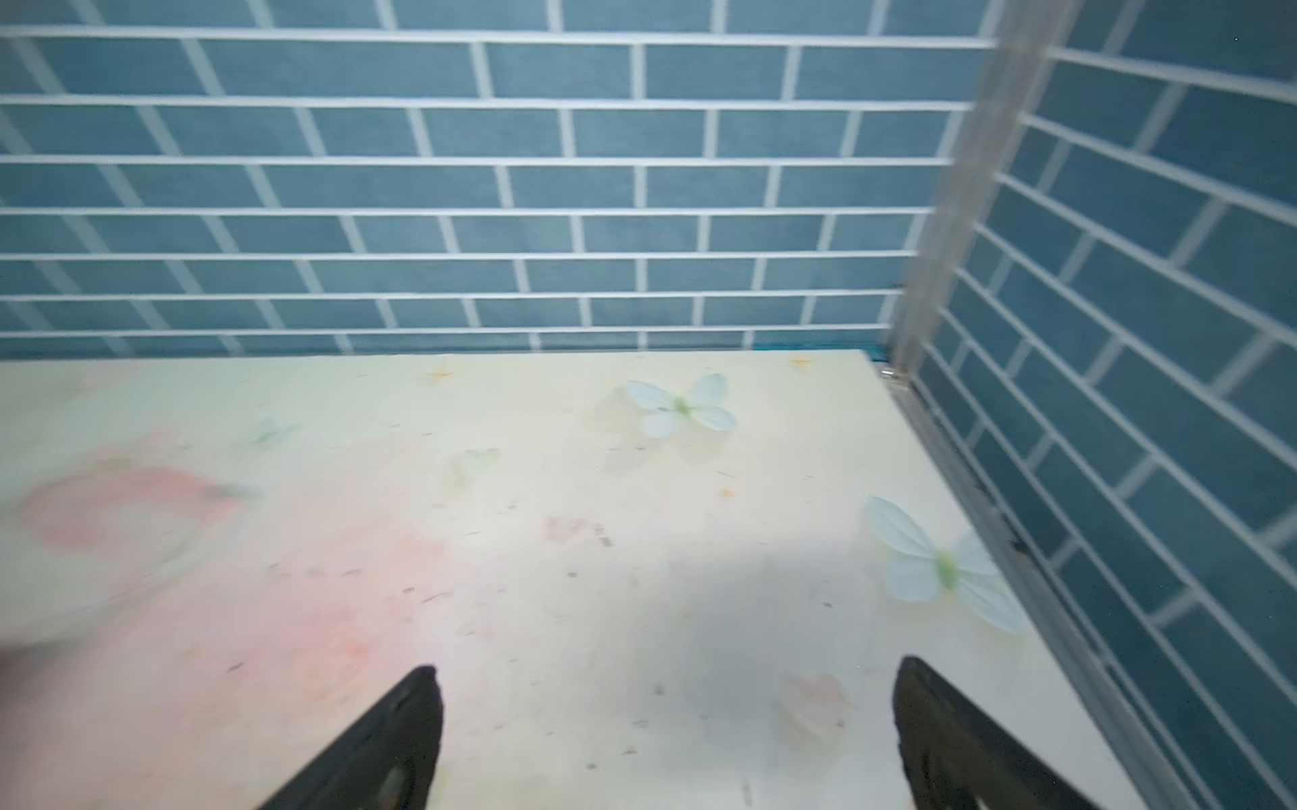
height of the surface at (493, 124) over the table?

Its height is 0.199 m.

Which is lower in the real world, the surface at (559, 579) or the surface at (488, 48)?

It's the surface at (559, 579).

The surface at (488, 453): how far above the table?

Its height is 0.000 m.

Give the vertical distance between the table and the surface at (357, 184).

Its height is 0.152 m.

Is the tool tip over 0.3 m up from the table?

no

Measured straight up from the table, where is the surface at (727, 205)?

It's 0.140 m up.

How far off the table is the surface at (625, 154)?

Its height is 0.179 m.

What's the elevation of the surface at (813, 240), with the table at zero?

Its height is 0.108 m.

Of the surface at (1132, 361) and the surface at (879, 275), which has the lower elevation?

The surface at (879, 275) is lower.

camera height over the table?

The camera is at 0.286 m.

